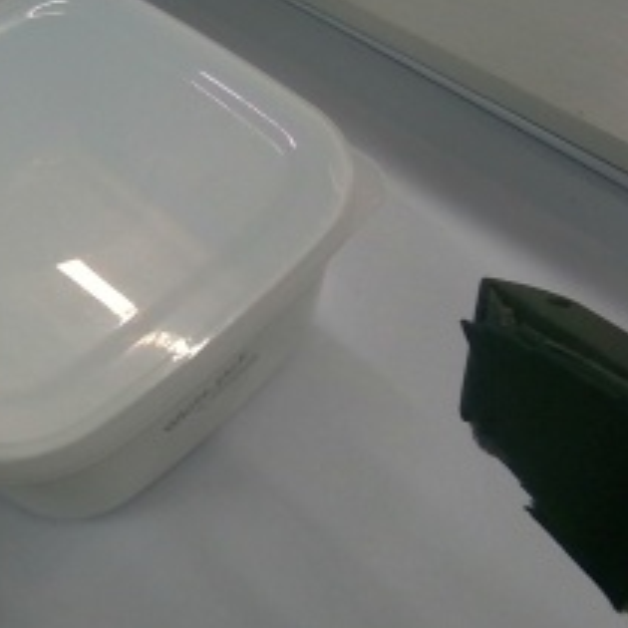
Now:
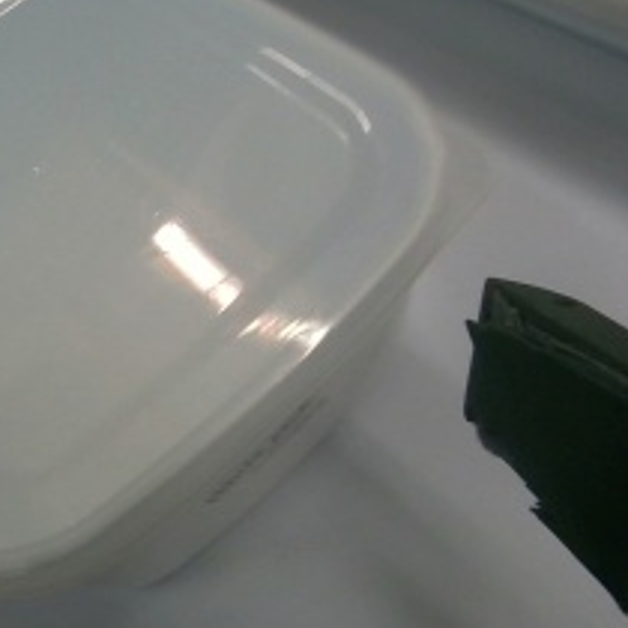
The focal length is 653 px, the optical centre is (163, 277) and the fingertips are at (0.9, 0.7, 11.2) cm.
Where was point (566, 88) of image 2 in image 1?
[441, 128]
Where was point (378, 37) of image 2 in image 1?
[300, 76]
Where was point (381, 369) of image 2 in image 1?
[298, 342]
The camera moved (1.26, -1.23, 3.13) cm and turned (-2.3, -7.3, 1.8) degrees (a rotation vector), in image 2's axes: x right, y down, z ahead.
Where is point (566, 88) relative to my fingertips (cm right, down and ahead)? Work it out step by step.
In image 1: (441, 128)
Lens distortion: small, but there's too little parallax to triangulate reliably
Estimated depth ≈ 18.2 cm
Right of the camera ≈ 11.4 cm
Down from the camera ≈ -5.3 cm
From the fingertips = (right, down, depth) - fingertips = (11.4, -5.3, 18.2) - (0.9, 0.7, 11.2) = (10.5, -6.0, 7.0) cm
Between the fingers? no
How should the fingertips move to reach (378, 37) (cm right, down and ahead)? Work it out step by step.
In image 1: (300, 76)
Lens distortion: small
Corrected for the turn = (300, 76) rotated by (2.3, 7.3, -1.8) degrees = (385, 33)
Disparity in x = 385 - 378 = 7 px, too small to triangulate
Estimated depth ≈ 20.8 cm
Right of the camera = (x - centre x) · depth / focal length = (378 - 163) · 20.8 / 653 = 6.8 cm
Down from the camera = (y - centre y) · depth / focal length = (37 - 277) · 20.8 / 653 = -7.6 cm
From the fingertips = (right, down, depth) - fingertips = (6.8, -7.6, 20.8) - (0.9, 0.7, 11.2) = (5.9, -8.3, 9.6) cm
Between the fingers? no
